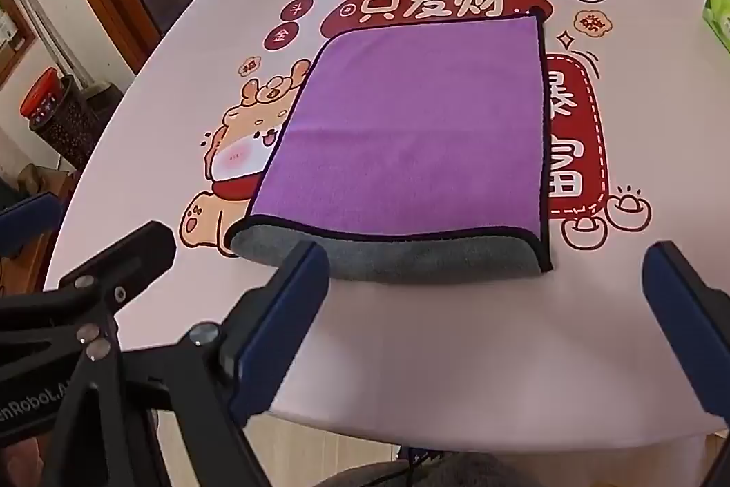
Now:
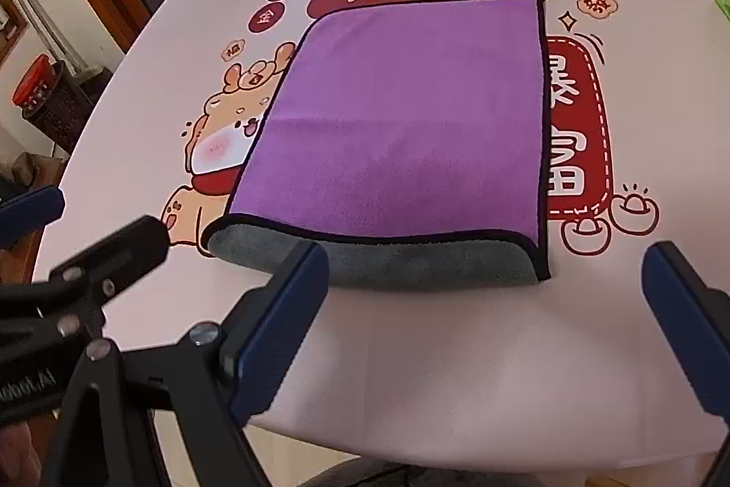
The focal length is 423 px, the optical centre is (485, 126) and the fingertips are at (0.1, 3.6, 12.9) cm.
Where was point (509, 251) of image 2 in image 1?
[514, 245]
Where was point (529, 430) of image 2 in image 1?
[536, 414]
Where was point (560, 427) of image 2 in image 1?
[566, 411]
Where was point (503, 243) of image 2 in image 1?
[509, 238]
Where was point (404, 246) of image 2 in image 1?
[417, 242]
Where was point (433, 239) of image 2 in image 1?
[444, 236]
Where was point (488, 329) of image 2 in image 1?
[496, 319]
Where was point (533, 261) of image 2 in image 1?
[536, 254]
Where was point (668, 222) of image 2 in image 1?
[659, 221]
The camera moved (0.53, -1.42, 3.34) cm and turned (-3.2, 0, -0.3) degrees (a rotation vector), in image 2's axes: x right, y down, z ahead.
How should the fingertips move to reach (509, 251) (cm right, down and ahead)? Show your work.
Same point in image 1: (514, 245)
Lens distortion: small
With the camera's turn undone = (514, 245) rotated by (3.2, 0, 0.3) degrees = (513, 220)
Disparity in y = 220 - 251 = -31 px
Pixels from centre = 220 - 126 = 94 px
Depth = (focal length · move down - pixels from centre · move ahead) / disparity = (423 · (-1.42) - 94 · 3.34) / (-31) = (-600.66 - 313.96) / (-31) = -914.62 / (-31) = 29.5 cm
Right of the camera ≈ 1.7 cm
Down from the camera ≈ 9.0 cm
Offset = (right, down, depth) - fingertips = (1.7, 9.0, 29.5) - (0.1, 3.6, 12.9) = (1.6, 5.4, 16.6) cm
Between the fingers? no
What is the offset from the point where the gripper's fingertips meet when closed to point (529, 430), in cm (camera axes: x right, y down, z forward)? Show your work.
Same point in image 1: (536, 414)
Lens distortion: too large to triangulate
Depth by eye ≈ 23.3 cm
Right of the camera ≈ 3.0 cm
Down from the camera ≈ 20.7 cm
Offset = (right, down, depth) - fingertips = (3.0, 20.7, 23.3) - (0.1, 3.6, 12.9) = (2.9, 17.1, 10.4) cm
Between the fingers? no
